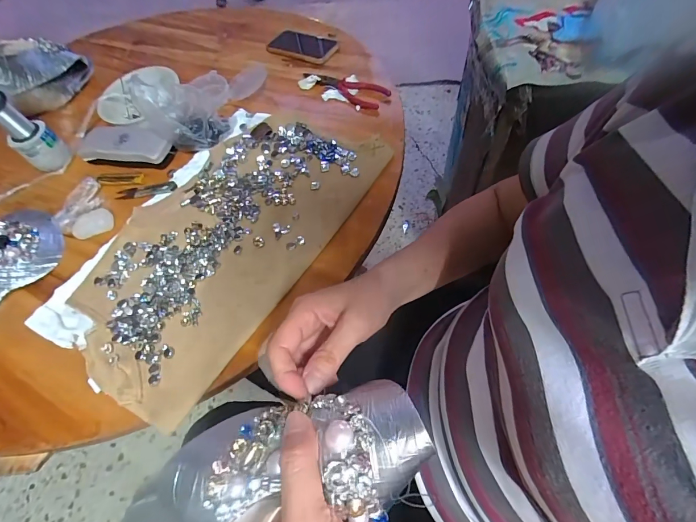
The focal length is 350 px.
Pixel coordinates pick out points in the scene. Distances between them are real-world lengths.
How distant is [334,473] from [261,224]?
0.35 metres

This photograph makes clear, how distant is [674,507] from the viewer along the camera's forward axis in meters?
0.14

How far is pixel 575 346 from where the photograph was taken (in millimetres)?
199

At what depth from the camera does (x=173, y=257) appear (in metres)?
0.46

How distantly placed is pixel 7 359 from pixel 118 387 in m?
0.17

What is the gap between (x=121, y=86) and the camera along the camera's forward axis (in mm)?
594

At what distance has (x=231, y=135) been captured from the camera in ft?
1.89

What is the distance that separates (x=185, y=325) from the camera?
1.371 ft

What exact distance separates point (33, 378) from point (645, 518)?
22.24 inches

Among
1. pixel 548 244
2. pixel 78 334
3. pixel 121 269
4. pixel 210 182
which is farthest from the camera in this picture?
pixel 210 182

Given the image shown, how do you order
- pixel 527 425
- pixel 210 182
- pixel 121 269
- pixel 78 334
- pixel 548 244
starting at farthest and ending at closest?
pixel 210 182 > pixel 121 269 > pixel 78 334 > pixel 548 244 > pixel 527 425

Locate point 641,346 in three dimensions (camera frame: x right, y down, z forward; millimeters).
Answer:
(138, 40, 164)

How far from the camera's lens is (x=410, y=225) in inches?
52.62

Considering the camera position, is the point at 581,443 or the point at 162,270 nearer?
the point at 581,443

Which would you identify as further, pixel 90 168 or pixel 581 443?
pixel 90 168

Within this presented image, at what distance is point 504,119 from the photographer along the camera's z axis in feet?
2.00

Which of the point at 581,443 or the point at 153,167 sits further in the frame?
the point at 153,167

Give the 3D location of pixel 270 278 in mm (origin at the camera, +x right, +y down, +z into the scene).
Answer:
(-97, 22, 439)

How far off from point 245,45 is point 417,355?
26.18 inches

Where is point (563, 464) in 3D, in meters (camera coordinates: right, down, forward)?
(0.114, 0.107, 0.184)

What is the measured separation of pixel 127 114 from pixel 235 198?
0.29m

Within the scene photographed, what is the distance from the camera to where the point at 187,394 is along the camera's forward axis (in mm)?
378

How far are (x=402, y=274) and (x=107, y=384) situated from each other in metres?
0.35
